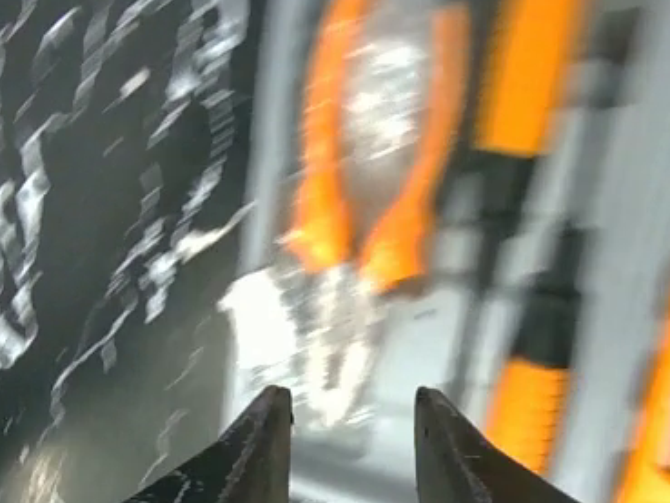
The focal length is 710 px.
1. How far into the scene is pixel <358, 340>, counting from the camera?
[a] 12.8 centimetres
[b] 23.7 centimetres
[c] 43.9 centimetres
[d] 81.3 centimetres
b
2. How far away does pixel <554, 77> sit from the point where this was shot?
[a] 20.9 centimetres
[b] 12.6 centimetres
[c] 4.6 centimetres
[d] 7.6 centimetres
a
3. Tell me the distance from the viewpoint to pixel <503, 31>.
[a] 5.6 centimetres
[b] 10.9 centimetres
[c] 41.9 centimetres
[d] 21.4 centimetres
d
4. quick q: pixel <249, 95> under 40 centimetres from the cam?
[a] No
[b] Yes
b
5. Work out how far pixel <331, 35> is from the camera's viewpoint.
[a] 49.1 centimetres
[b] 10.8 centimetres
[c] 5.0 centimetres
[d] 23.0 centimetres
d
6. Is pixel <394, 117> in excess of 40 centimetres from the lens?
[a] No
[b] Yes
a
